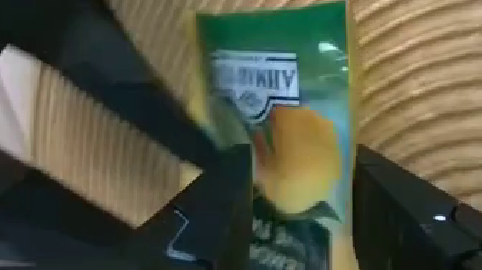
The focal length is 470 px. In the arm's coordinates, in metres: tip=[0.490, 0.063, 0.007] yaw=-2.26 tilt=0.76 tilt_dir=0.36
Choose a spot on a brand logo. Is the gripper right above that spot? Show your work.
Brand logo: at (256, 76)
Spot straight below the gripper: (305, 170)
Gap right in the image ≈ -0.010 m
Gap up in the image ≈ 0.022 m
Image right, in the arm's axes = (cos(yaw), sin(yaw)) = (cos(-2.26), sin(-2.26)) = (-0.636, -0.772)
Image up, in the arm's axes = (-sin(yaw), cos(yaw)) = (0.772, -0.636)
Move = gap right × image right + gap up × image up = -0.010 × (-0.636, -0.772) + 0.022 × (0.772, -0.636) = (0.023, -0.006) m
New position = tip + move = (0.490, 0.063) + (0.023, -0.006) = (0.513, 0.057) m
Distance to move = √(0.023² + (-0.006)²) = 0.024 m
Lined up (within 0.02 m)? 0.024 ≥ 0.02, so no
